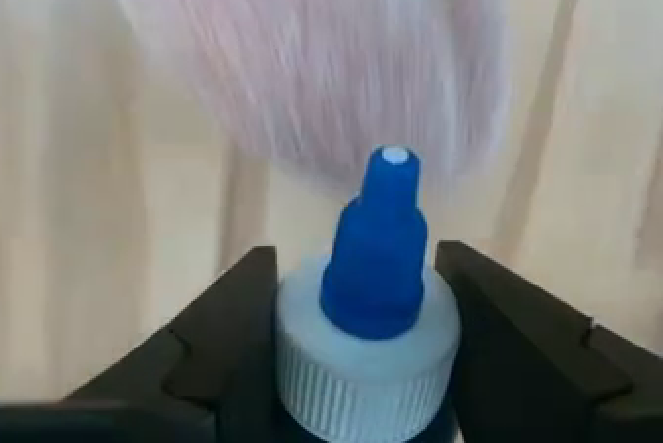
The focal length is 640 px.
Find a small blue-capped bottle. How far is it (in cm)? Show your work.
Location: (368, 308)
Endpoints: (278, 324), (459, 328)
Size in the image = √((459 − 278)² + (328 − 324)²) = 181 px
Physical size ≈ 2.5 cm
Distance = focal length × physical size ÷ size in the image = 640 × 2.5 ÷ 181 = 8.8 cm
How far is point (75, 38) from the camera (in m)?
0.176
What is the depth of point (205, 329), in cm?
7.3
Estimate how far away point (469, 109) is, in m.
0.188
